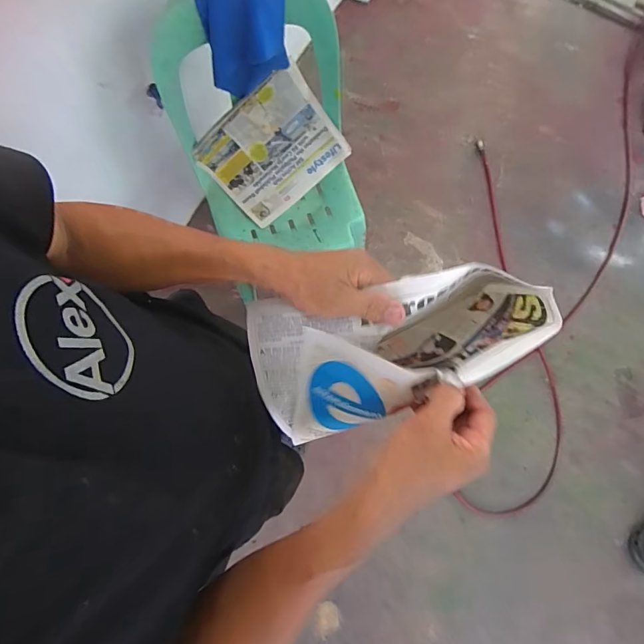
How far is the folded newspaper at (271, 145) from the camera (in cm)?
109.4
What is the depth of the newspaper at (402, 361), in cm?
45.3
